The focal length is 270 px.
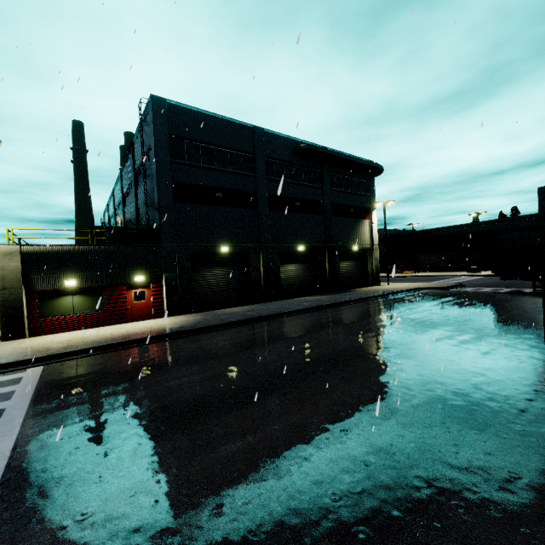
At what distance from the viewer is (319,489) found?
3.84 meters

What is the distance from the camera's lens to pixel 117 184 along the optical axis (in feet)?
115

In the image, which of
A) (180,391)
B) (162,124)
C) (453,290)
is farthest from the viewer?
(453,290)

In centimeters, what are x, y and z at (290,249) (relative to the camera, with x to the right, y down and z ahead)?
(169, -216, 2516)

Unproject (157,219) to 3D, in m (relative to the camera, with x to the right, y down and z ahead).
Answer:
(-7.82, -3.63, 18.61)

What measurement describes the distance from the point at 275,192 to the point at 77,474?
22704 mm

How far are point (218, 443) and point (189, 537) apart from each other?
5.77ft

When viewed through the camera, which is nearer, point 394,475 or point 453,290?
point 394,475

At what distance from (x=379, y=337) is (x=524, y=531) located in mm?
8400

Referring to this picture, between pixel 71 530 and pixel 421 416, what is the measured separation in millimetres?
5872

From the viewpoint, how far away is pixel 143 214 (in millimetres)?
23250

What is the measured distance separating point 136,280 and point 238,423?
1465 cm

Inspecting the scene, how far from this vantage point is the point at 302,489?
3861mm

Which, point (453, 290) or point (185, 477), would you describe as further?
point (453, 290)

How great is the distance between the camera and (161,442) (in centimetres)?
514

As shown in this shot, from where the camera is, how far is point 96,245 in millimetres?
16234

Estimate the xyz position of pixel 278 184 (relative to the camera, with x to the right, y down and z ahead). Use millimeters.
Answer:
(497, -7914, 24469)

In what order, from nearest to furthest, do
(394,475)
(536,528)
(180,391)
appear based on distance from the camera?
(536,528) → (394,475) → (180,391)

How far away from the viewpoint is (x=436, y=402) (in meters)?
5.97

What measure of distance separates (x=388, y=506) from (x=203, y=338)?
420 inches

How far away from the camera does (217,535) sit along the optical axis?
3.26 metres

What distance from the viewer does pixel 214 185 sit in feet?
68.4

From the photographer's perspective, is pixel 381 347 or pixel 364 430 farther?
pixel 381 347
